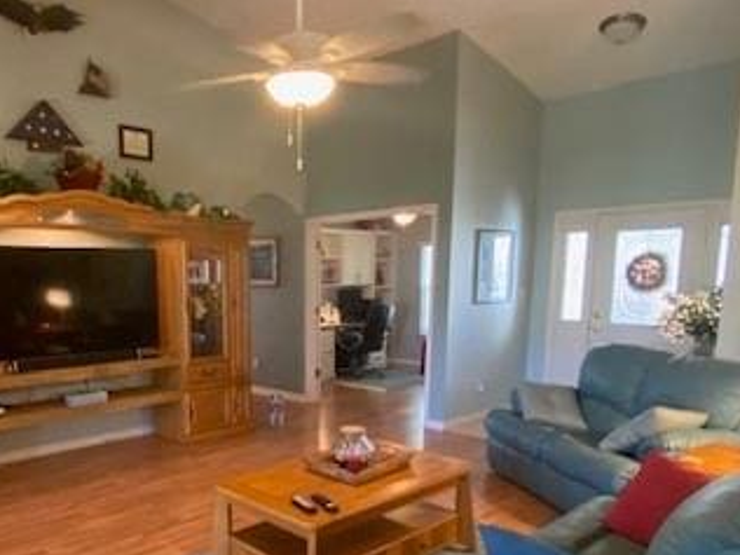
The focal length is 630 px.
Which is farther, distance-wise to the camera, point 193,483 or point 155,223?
point 155,223

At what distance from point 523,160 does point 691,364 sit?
3.09 metres

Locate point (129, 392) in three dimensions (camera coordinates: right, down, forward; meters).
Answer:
(-2.02, 0.96, 4.98)

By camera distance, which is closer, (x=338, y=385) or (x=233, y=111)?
(x=233, y=111)

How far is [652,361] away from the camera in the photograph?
457 centimetres

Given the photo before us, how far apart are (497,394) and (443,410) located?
912mm

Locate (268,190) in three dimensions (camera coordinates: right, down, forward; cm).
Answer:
(-108, -84, 653)

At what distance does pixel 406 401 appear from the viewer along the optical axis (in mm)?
7198

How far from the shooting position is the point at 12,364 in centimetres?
416

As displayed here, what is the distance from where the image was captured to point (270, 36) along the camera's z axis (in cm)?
609

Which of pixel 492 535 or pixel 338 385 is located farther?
pixel 338 385

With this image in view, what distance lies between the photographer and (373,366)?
9369 mm

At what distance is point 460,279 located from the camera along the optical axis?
6.01m

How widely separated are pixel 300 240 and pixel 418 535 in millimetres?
4507

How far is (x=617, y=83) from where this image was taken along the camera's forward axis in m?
6.63

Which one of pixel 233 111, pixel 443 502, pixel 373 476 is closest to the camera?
pixel 373 476

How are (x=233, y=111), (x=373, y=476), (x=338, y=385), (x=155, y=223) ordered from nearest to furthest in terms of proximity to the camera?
(x=373, y=476), (x=155, y=223), (x=233, y=111), (x=338, y=385)

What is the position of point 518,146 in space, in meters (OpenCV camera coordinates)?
(1.36, -1.20, 6.79)

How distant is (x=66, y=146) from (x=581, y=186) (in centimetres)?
483

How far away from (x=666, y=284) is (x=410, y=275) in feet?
13.3

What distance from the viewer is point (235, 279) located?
221 inches

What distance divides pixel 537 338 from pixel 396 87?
9.75ft

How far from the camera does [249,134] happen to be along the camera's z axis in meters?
6.32
